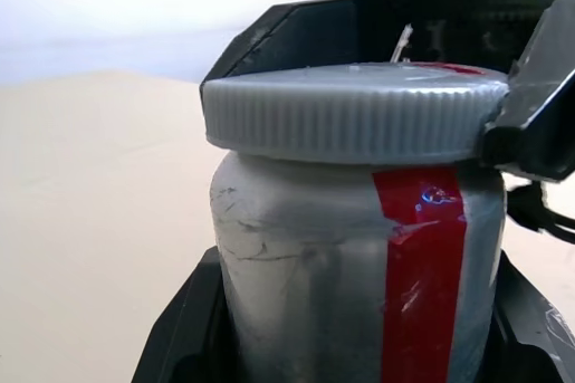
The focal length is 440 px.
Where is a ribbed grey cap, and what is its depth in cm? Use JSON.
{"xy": [374, 114], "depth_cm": 6.2}
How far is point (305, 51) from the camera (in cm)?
12.6
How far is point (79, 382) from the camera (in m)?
0.210
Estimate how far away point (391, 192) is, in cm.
6.6
